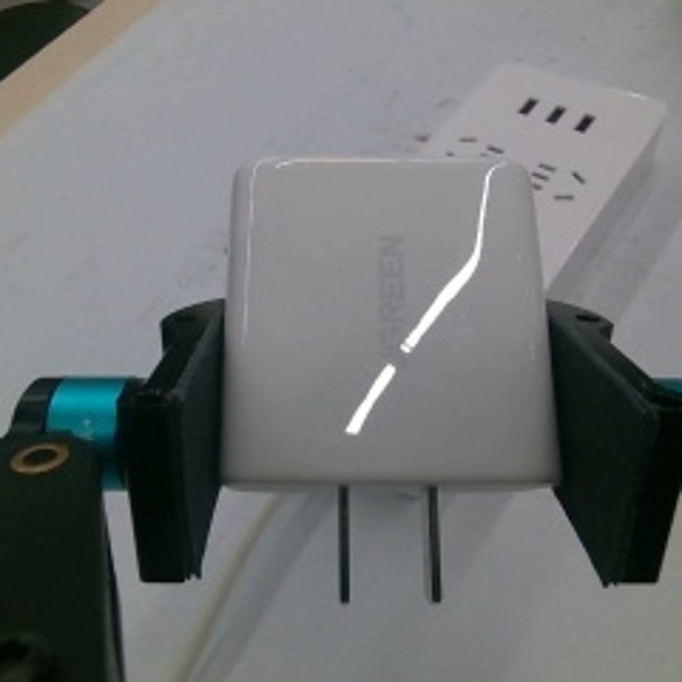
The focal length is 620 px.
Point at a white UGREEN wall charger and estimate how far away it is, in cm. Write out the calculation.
Position in the image: (387, 390)
Edge pixels: (225, 323), (544, 323)
Apparent span = 544 - 225 = 319 px
Actual span ~ 4.9 cm
Distance = focal length * actual span / apparent span = 620 * 4.9 / 319 = 9.5 cm
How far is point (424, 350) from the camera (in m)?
0.094
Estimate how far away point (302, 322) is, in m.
0.095
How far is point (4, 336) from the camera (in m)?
0.305
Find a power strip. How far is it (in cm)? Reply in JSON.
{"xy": [552, 120], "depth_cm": 28.6}
